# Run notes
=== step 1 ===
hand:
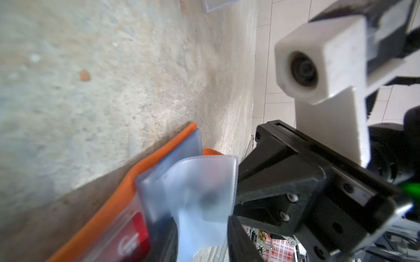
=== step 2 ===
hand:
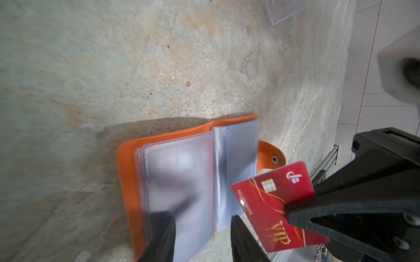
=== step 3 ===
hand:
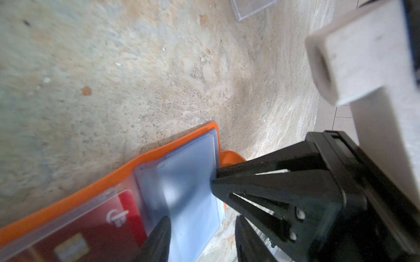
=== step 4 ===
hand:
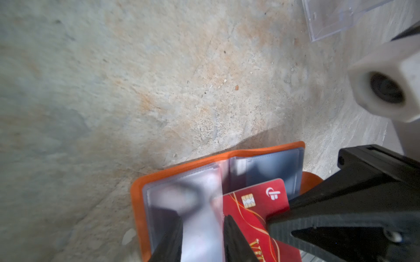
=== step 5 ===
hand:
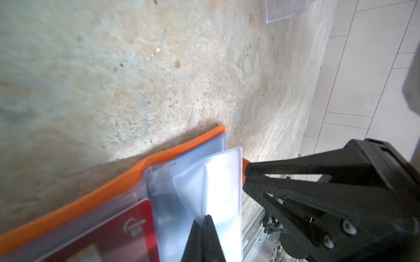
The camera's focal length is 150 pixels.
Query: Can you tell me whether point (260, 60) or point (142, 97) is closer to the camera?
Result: point (142, 97)
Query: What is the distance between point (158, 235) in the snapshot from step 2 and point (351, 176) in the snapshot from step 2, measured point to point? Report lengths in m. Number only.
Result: 0.134
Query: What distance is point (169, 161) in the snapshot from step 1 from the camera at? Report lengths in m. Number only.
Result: 0.089
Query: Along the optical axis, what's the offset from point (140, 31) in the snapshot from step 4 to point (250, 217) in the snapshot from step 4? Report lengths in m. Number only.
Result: 0.038
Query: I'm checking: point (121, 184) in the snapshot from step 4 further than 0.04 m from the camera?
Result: Yes.
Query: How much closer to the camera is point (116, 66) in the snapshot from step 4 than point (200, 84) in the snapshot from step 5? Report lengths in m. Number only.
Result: 0.025
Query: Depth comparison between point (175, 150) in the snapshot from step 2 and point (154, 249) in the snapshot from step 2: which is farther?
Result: point (175, 150) in the snapshot from step 2
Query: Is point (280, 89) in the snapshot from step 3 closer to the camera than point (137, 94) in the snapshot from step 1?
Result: No.
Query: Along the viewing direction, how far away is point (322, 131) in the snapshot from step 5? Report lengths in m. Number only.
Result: 0.584
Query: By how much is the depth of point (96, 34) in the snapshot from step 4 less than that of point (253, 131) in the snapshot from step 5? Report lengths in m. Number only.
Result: 0.117
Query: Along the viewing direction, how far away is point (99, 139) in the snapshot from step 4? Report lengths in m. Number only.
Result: 0.073
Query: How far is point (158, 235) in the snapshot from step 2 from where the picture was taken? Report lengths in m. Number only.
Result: 0.074
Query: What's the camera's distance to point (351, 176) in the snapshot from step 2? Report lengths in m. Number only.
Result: 0.104
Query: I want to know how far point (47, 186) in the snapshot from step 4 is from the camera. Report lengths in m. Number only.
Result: 0.065
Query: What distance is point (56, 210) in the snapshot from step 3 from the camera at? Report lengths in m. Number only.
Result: 0.062
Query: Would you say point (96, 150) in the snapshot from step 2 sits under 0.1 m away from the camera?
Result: Yes.
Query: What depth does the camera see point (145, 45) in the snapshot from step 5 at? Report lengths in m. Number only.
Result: 0.065
